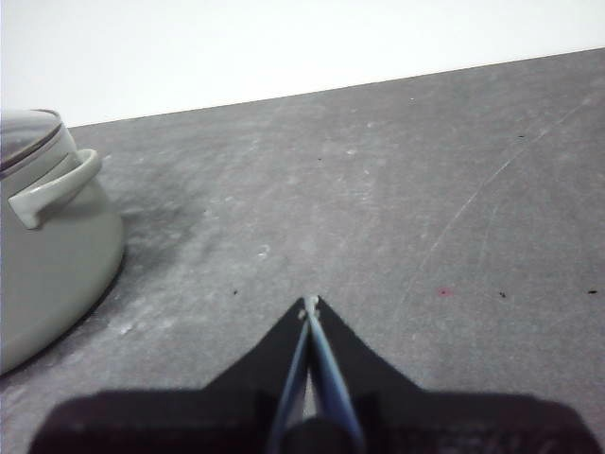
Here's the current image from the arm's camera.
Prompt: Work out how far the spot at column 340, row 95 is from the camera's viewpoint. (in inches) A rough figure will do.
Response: I'd estimate 28 inches.

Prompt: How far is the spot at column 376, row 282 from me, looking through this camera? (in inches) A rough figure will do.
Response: Its depth is about 12 inches.

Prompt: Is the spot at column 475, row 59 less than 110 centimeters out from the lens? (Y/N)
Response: Y

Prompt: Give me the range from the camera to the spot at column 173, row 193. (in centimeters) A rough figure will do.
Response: The camera is 52 centimeters from the spot at column 173, row 193.

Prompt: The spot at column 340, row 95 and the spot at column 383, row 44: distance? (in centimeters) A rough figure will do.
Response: I'd say 11 centimeters.

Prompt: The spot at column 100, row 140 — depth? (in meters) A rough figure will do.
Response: Its depth is about 0.77 meters.

